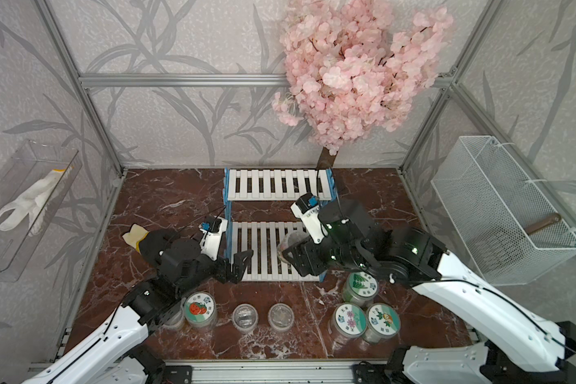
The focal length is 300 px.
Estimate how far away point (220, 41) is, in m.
0.89
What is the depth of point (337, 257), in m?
0.52
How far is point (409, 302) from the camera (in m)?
0.89
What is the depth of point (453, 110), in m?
0.99
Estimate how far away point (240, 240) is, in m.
1.00
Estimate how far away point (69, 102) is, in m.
0.95
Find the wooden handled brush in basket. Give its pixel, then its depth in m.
(556, 217), 0.629 m
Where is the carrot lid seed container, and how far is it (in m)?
(383, 320), 0.768 m
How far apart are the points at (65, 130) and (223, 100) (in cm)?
51.1
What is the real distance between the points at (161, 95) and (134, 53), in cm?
15.4
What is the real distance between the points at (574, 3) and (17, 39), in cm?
126.2
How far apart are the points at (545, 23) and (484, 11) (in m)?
0.17
